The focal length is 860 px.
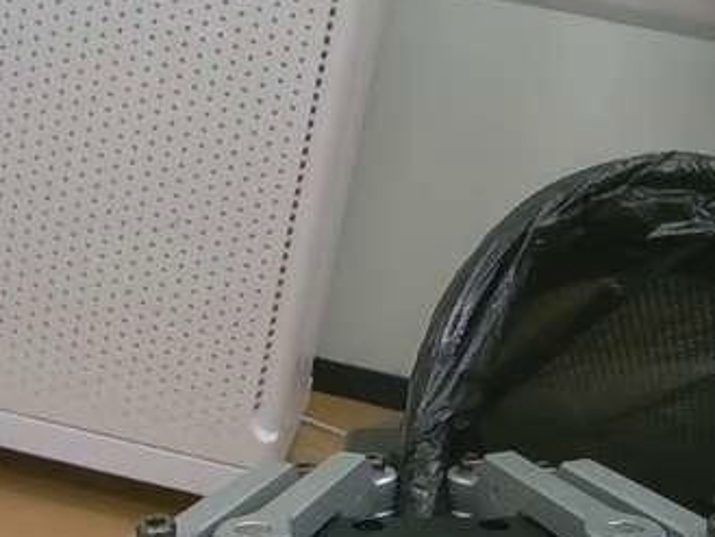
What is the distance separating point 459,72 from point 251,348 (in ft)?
2.10

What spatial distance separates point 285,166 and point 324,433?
0.56 metres

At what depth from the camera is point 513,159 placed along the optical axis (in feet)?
4.40

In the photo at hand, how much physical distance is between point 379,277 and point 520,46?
0.43 m

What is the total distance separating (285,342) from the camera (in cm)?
90.5

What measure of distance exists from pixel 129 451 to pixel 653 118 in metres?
0.90

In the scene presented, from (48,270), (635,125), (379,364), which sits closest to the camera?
(48,270)

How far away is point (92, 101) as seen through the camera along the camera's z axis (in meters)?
0.87

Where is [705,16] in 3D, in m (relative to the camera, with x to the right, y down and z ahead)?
(0.524, -0.380, 1.266)

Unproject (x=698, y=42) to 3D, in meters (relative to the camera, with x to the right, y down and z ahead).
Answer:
(0.516, -0.342, 1.274)

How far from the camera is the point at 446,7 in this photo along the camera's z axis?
1.31 metres

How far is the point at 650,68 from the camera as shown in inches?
50.80

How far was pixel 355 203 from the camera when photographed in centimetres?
137.3

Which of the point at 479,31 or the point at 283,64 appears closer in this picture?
the point at 283,64

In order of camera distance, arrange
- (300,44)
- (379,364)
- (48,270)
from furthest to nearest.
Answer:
(379,364) → (48,270) → (300,44)

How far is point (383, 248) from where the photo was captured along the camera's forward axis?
4.585ft

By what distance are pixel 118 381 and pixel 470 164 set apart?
0.68 m

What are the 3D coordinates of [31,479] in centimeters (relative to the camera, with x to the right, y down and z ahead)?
(-38.1, 24.7, 100.6)

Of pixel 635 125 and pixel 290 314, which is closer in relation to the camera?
pixel 290 314

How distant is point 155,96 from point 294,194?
0.17 m

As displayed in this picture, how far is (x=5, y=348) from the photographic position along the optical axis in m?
0.93

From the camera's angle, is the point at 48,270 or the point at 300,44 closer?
the point at 300,44

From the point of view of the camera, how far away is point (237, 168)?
86.4 cm
